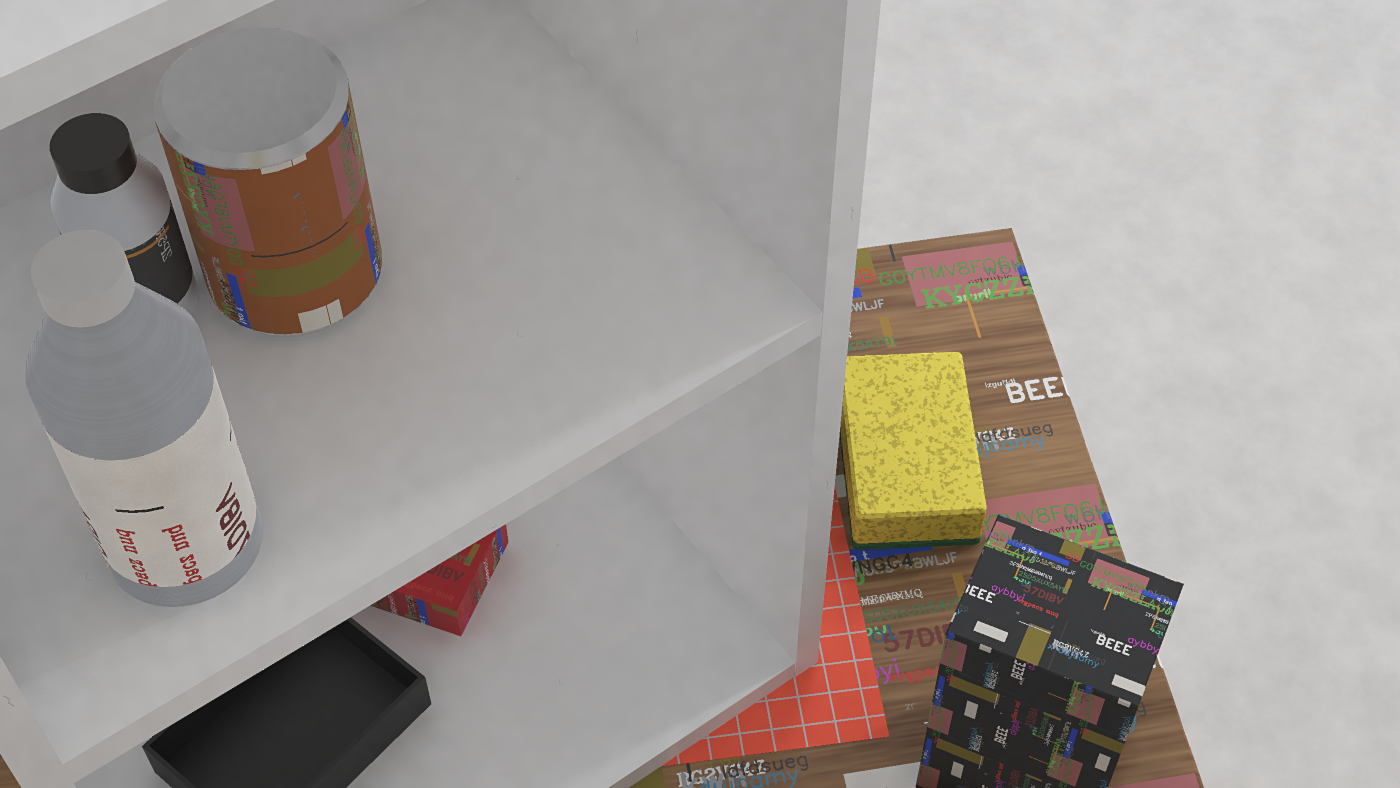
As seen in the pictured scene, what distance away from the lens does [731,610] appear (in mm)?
1122

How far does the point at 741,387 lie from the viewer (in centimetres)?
97.2

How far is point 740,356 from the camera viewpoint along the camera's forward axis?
842 mm

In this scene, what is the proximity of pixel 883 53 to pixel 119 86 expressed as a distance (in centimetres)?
185.3

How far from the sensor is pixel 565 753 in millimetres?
1072

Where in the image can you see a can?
(271, 178)

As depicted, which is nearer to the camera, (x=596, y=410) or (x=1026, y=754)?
(x=596, y=410)

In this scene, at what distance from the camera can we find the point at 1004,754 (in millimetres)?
1008

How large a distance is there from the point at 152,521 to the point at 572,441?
0.172 metres

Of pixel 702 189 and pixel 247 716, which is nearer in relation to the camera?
pixel 702 189

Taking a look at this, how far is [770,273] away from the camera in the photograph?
2.846ft

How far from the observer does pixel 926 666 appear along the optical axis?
112.0 cm

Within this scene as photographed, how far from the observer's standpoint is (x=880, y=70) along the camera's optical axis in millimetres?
2628

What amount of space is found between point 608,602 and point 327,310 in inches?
13.36

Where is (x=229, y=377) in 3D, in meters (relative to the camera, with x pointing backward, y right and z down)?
(-0.836, -0.192, -0.007)

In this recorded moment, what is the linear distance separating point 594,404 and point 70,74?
0.337 meters

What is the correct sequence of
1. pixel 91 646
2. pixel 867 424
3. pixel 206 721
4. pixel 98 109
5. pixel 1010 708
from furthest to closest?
1. pixel 867 424
2. pixel 206 721
3. pixel 1010 708
4. pixel 98 109
5. pixel 91 646

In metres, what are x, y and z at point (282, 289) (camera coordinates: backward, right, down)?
(-0.819, -0.167, -0.042)
